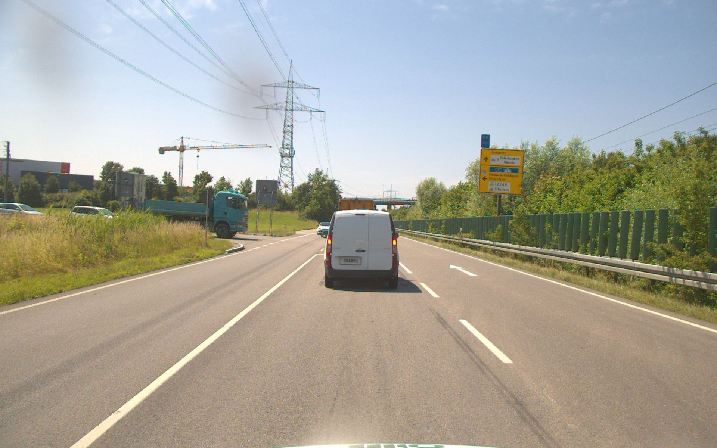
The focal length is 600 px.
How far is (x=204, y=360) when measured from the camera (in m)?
6.64

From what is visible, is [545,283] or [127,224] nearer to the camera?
[545,283]

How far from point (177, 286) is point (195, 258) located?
364 inches

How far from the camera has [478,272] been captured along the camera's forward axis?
19.3 metres

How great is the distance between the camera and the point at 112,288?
1335cm

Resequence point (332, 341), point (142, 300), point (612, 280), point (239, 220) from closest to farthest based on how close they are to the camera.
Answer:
1. point (332, 341)
2. point (142, 300)
3. point (612, 280)
4. point (239, 220)

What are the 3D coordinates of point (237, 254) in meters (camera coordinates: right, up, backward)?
(-5.78, -1.50, -27.53)

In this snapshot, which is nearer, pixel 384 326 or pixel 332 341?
pixel 332 341

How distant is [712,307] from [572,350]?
5.50m

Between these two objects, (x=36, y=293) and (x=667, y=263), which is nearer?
(x=36, y=293)

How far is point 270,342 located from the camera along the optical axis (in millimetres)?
7666

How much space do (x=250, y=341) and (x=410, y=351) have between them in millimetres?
2080

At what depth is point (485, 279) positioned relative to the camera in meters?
17.2

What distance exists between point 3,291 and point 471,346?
884 centimetres

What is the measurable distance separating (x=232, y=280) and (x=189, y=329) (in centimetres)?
706

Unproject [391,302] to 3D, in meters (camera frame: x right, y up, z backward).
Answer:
(0.51, -1.51, -11.61)

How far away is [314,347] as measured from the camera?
24.2ft

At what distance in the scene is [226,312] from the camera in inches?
398

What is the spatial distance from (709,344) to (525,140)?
28.9 meters

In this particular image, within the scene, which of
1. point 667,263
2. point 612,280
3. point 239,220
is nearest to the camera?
point 667,263

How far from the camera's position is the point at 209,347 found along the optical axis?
7.31 metres

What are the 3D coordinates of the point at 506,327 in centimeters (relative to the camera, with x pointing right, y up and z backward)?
(211, -152, -894)

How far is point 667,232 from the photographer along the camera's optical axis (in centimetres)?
1374
